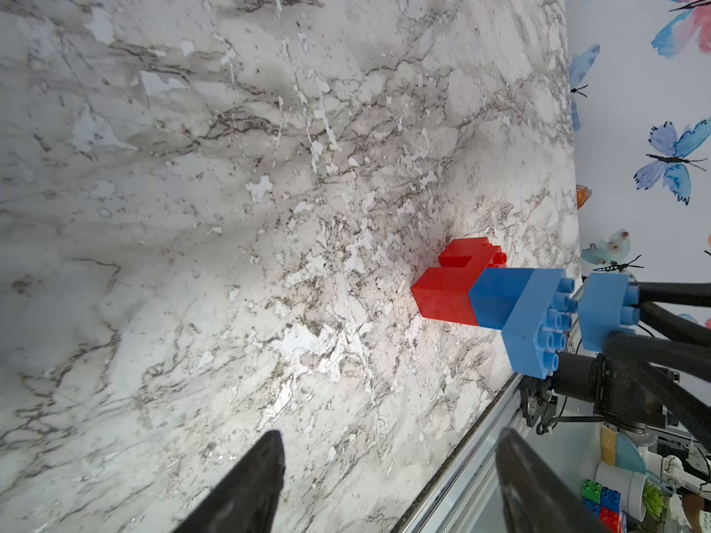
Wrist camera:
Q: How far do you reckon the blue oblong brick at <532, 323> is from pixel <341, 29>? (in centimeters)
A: approx. 22.2 centimetres
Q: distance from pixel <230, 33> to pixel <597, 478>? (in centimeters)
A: approx. 100.4 centimetres
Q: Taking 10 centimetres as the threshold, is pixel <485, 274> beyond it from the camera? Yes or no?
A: yes
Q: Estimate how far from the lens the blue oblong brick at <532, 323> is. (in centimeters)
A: approx. 15.7 centimetres
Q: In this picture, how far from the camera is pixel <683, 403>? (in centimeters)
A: approx. 11.2 centimetres
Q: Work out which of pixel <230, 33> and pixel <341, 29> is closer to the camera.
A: pixel <230, 33>
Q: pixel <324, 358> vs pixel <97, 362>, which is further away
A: pixel <324, 358>
